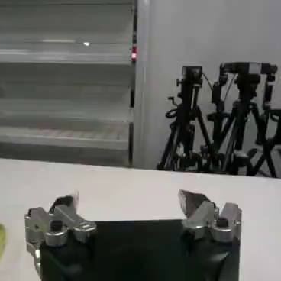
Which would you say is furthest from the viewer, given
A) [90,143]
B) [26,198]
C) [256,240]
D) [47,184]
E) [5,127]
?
[5,127]

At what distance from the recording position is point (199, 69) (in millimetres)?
1058

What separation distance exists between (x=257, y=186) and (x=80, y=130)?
918 millimetres

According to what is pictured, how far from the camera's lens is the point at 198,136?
1488mm

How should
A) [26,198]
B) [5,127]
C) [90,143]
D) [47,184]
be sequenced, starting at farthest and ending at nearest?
[5,127], [90,143], [47,184], [26,198]

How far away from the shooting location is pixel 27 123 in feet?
4.447

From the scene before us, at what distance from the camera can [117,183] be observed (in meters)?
0.575

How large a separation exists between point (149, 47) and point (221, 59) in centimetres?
43.9

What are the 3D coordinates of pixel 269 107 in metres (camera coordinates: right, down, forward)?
(0.634, -0.164, 1.291)

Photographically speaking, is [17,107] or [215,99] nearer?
[215,99]

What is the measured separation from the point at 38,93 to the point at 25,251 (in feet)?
4.250

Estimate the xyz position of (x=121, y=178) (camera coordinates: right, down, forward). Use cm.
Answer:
(-4.6, 9.0, 60.0)

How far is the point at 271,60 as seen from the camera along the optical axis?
1551mm

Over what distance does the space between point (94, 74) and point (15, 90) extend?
497 millimetres

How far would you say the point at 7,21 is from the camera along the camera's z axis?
1408 millimetres

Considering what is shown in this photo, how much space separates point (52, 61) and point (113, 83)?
0.426m

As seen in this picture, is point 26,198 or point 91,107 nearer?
point 26,198

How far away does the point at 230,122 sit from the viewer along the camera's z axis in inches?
49.49

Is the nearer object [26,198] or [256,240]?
[256,240]

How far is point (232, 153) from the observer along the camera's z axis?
49.02 inches

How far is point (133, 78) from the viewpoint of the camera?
95.3 centimetres

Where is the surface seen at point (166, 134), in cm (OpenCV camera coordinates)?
(15.9, -3.6, 163.0)

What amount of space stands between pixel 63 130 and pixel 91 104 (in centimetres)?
26.1
